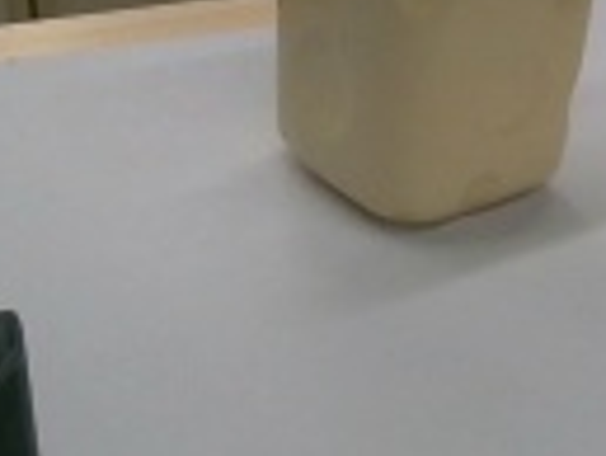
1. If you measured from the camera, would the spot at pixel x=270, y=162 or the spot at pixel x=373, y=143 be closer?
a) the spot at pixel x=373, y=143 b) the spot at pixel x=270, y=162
a)
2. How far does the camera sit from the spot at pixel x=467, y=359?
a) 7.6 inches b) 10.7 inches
b)
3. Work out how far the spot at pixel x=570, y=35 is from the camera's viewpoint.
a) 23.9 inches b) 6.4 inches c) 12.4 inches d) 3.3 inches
c)
